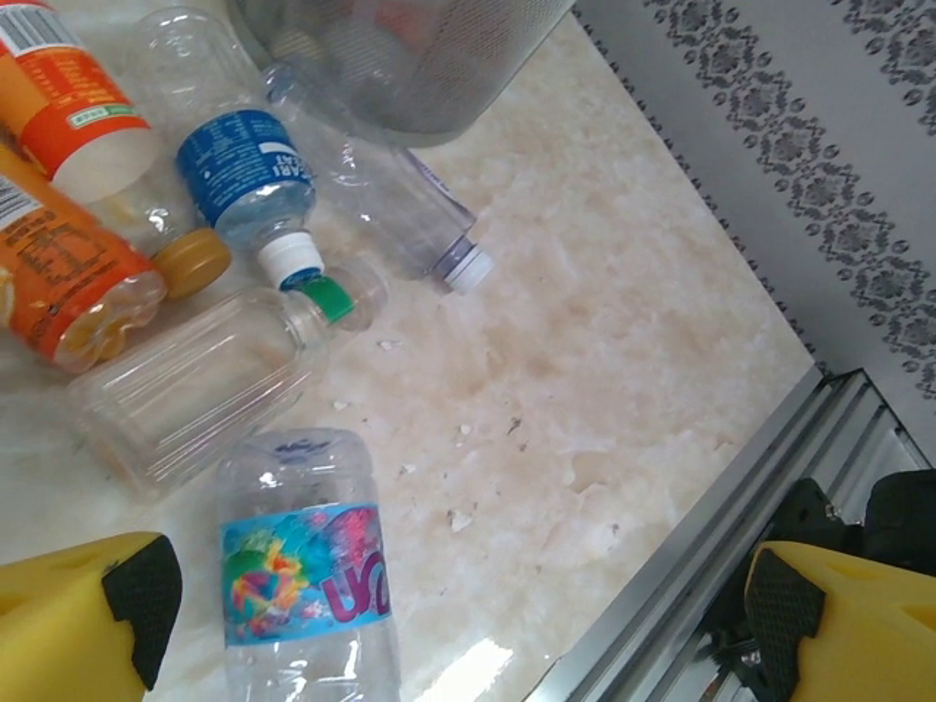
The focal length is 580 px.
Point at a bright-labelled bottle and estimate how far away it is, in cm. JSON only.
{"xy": [310, 635], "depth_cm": 21.7}
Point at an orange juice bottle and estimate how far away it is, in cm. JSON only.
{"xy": [76, 285], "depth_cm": 23.0}
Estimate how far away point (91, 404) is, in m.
0.24
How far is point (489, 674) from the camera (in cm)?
31.2
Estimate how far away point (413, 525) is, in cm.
32.4
